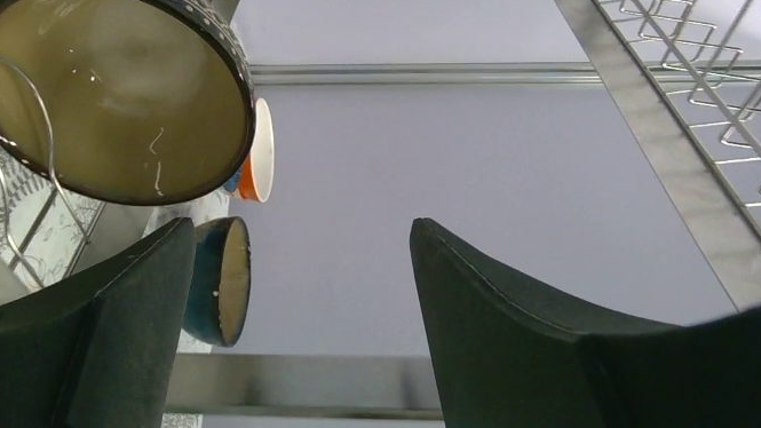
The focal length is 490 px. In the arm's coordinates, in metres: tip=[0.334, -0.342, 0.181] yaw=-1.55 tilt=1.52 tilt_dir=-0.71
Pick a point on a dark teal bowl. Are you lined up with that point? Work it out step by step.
Dark teal bowl: at (216, 312)
Where the gripper would land if lowered vertically: left of the image
Offset right in the image ≈ 0.264 m
Offset up in the image ≈ -0.126 m
Image right, in the arm's axes = (cos(yaw), sin(yaw)) = (cos(-1.55), sin(-1.55)) = (0.021, -1.000)
Image up, in the arm's axes = (-sin(yaw), cos(yaw)) = (1.000, 0.021)
Move = offset right × image right + offset up × image up = 0.264 × (0.021, -1.000) + (-0.126) × (1.000, 0.021) = (-0.120, -0.267) m
Goal = tip + move = (0.334, -0.342) + (-0.120, -0.267) = (0.214, -0.609) m
Length of the move = √((-0.120)² + (-0.267)²) = 0.293 m
Lined up (within 0.02 m)? 0.293 ≥ 0.02, so no
